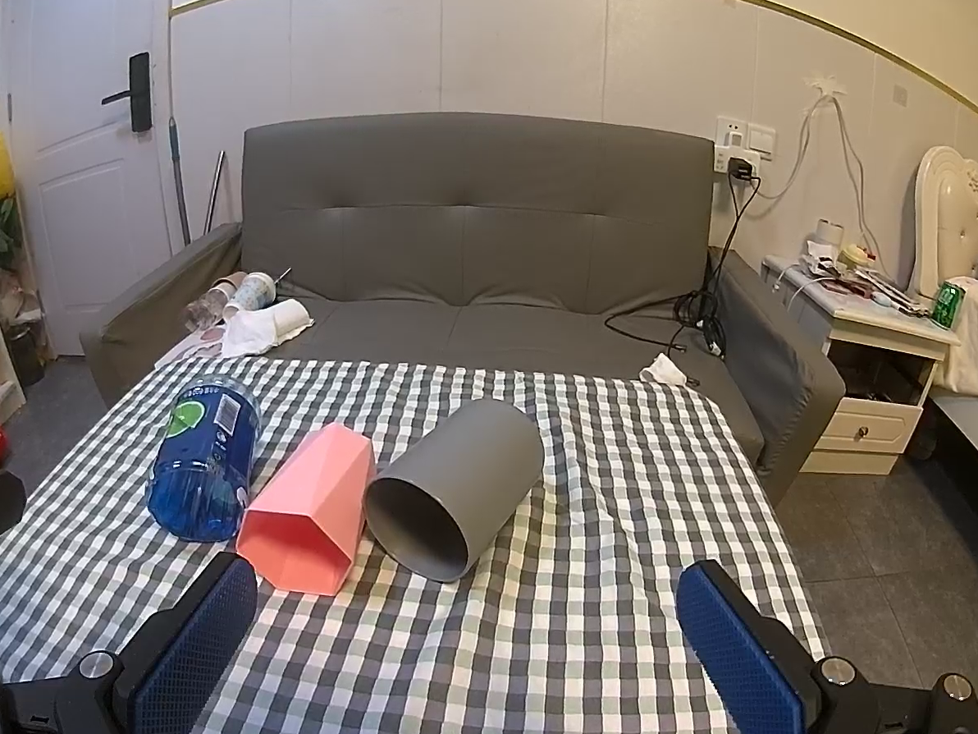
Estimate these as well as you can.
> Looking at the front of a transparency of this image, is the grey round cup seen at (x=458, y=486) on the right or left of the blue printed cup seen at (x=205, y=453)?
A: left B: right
B
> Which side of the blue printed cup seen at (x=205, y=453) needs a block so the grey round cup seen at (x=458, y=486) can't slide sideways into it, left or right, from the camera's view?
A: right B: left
A
